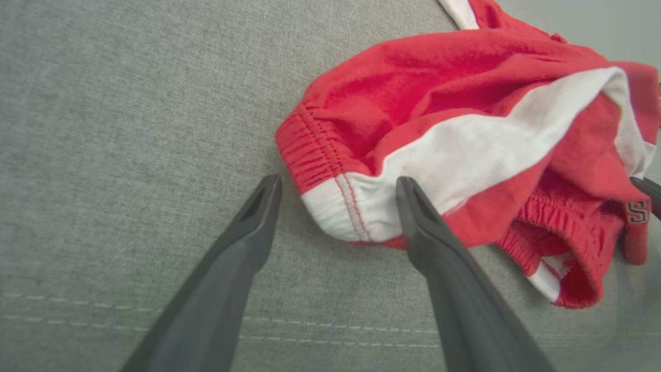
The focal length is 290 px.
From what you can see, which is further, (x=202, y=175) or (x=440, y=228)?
(x=202, y=175)

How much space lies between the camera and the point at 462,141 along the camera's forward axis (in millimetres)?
104

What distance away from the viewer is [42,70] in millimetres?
93

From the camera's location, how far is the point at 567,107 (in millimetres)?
107

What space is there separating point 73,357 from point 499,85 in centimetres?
19.7

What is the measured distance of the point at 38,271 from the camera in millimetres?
85

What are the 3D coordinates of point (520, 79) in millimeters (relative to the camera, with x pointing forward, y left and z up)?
(132, -91, 51)

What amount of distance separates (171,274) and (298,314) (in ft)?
0.16

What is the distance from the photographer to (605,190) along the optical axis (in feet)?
0.43

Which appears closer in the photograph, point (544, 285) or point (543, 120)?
point (543, 120)

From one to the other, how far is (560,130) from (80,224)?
170 millimetres

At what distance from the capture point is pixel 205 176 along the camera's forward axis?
0.11 m

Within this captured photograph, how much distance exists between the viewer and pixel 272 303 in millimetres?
110

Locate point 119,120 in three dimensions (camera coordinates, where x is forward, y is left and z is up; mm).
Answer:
(99, 76, 23)

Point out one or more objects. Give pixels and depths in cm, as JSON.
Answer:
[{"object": "waistband", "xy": [301, 149], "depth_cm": 9.9}]

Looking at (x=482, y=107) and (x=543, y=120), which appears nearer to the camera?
(x=543, y=120)

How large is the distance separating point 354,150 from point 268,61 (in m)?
0.06

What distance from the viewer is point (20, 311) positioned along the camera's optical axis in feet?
0.27
